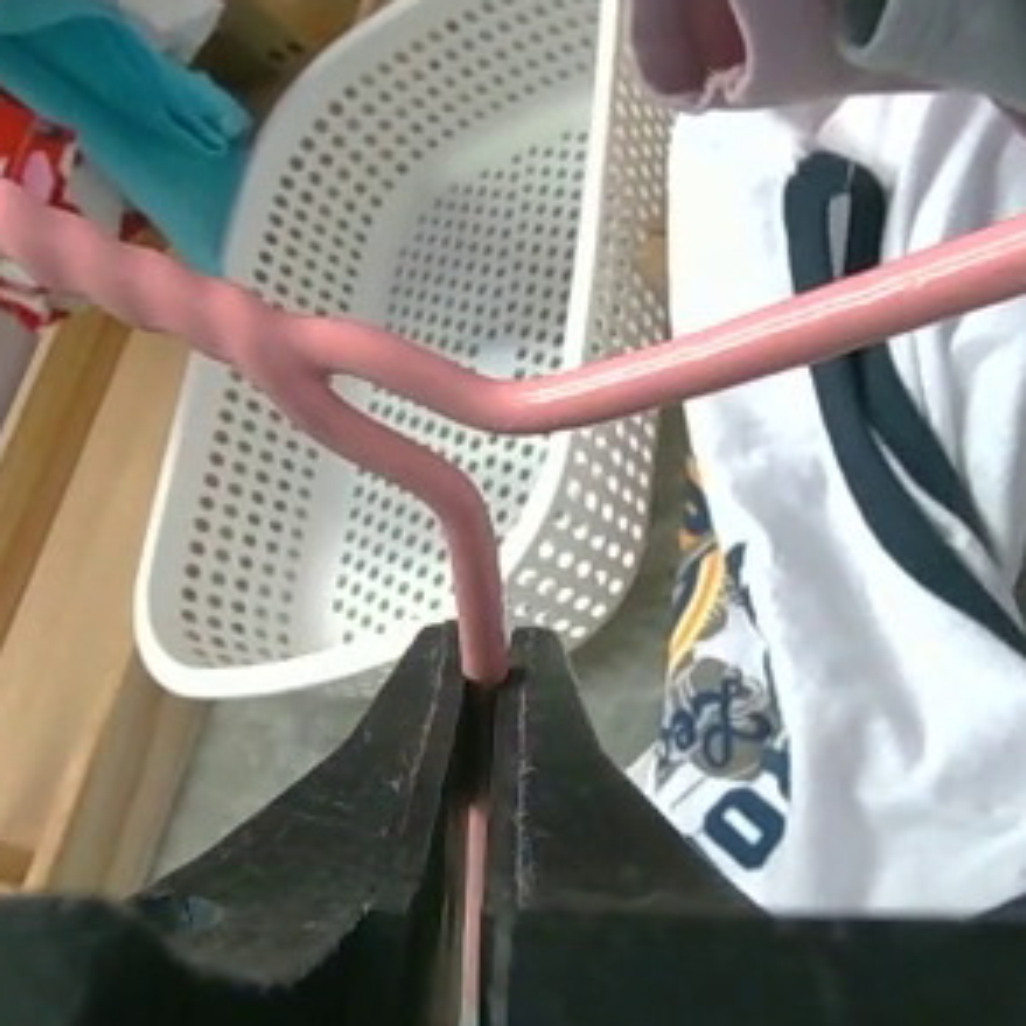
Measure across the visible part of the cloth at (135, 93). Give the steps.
Physical size: about 5.8 cm
Edges: (84, 148), (168, 59)
Size in the image = sqrt((168 - 84)^2 + (148 - 59)^2) = 122 px
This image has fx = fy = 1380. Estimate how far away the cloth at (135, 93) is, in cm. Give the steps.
Distance = focal length * physical size / size in the image = 1380 * 5.8 / 122 = 65.6 cm
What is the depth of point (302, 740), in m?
0.624
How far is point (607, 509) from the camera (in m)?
0.496
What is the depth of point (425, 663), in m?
0.131
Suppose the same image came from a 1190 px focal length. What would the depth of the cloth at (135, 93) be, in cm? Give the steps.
Distance = focal length * physical size / size in the image = 1190 * 5.8 / 122 = 56.6 cm
